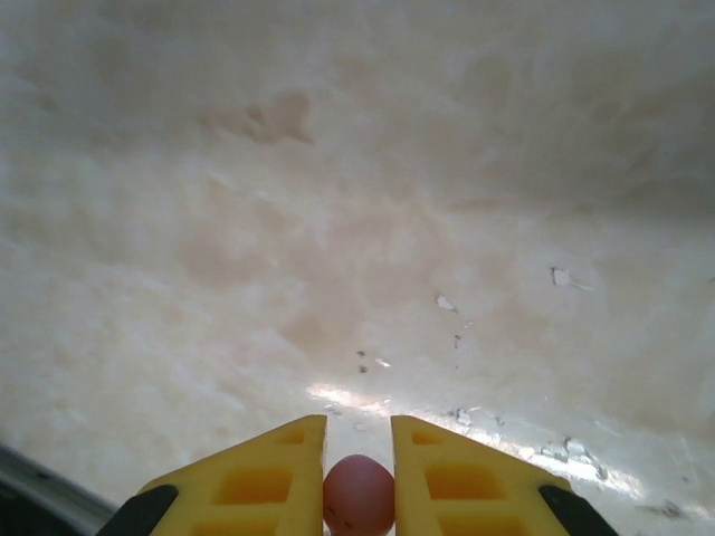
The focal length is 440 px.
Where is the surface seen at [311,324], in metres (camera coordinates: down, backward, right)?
(0.028, -0.236, -0.025)

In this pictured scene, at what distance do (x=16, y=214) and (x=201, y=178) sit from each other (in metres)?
0.20

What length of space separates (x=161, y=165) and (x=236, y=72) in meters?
0.08

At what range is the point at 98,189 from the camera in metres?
0.30

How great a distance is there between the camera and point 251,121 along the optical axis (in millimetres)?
241

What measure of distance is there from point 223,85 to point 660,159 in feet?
0.71

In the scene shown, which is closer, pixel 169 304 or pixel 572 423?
pixel 572 423

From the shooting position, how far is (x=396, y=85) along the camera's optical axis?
205mm

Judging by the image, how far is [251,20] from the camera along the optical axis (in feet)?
0.77

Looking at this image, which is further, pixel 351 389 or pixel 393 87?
pixel 351 389

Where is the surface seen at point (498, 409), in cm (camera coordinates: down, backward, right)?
(6.2, -19.8, 6.4)

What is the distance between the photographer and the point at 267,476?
0.07 meters

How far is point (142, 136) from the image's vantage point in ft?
0.91

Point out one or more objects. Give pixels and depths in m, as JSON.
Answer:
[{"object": "small rounded pink earbud", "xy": [359, 496], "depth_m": 0.082}]

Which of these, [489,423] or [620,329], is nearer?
[620,329]

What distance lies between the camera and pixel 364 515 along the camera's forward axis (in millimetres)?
82

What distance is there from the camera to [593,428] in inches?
7.17

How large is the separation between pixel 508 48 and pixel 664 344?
0.14 metres
